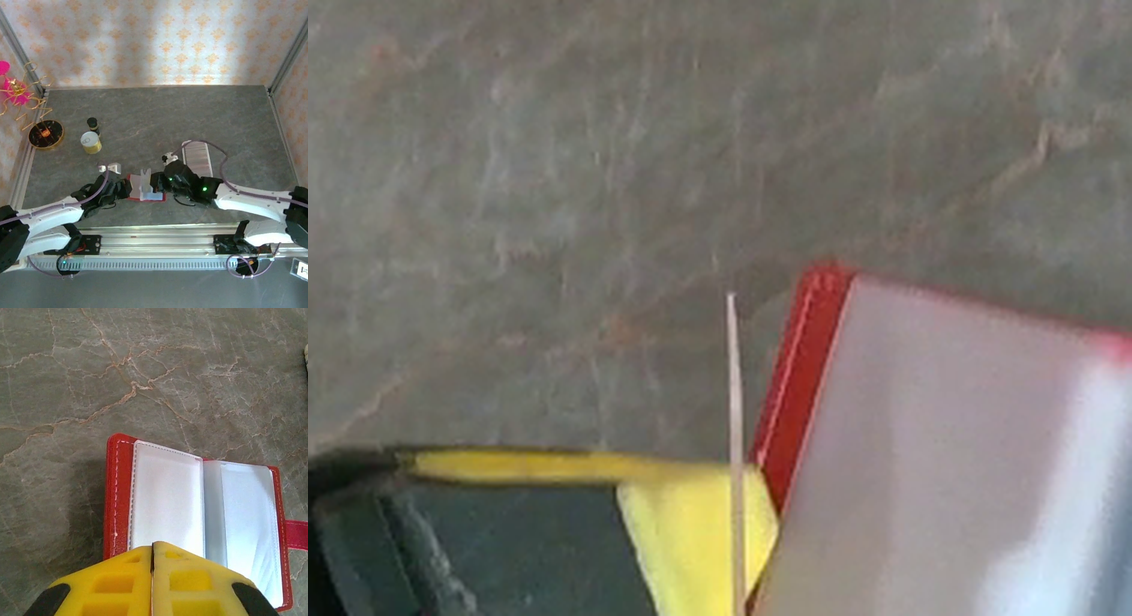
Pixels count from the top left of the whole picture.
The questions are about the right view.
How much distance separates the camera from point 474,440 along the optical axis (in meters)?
0.336

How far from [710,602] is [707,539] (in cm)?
1.0

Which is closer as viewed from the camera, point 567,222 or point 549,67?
point 567,222

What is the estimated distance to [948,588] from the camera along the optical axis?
0.218 m

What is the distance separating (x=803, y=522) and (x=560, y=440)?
0.092 m

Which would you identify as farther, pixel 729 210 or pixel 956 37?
pixel 729 210

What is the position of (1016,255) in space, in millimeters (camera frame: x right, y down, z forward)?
(61, -11, 239)

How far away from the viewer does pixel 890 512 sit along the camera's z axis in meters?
0.231

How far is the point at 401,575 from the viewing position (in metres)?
0.177

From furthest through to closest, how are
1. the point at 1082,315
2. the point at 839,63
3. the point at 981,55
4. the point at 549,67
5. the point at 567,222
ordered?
the point at 549,67
the point at 567,222
the point at 839,63
the point at 981,55
the point at 1082,315

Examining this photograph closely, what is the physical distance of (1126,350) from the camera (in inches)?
8.36

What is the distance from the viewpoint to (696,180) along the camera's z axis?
30.5 centimetres

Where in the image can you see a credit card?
[737,515]

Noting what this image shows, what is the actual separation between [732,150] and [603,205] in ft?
0.151

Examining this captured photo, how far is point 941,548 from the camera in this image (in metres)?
0.221

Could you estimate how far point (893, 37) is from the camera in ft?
0.902

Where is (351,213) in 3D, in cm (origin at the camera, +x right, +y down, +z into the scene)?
(-12.8, -3.2, 41.1)

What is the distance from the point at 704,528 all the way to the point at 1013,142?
11.0 centimetres
